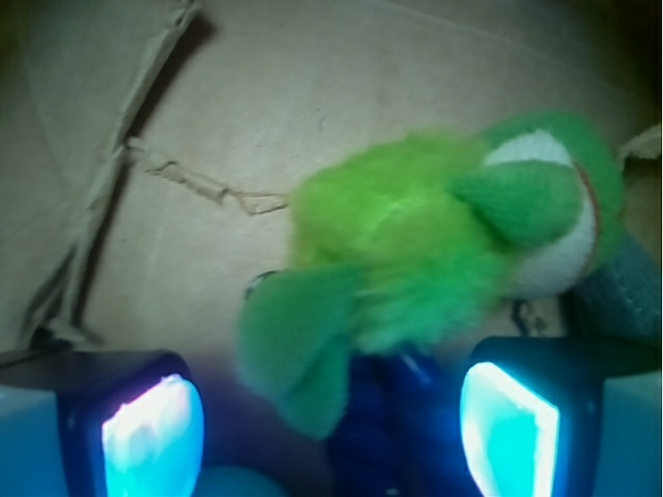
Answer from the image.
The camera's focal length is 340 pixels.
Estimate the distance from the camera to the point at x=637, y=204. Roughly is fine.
About 8 cm from the camera.
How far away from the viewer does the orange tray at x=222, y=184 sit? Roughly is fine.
This image doesn't seem to have an orange tray in it.
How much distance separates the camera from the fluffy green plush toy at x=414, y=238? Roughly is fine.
It's about 5 cm away.
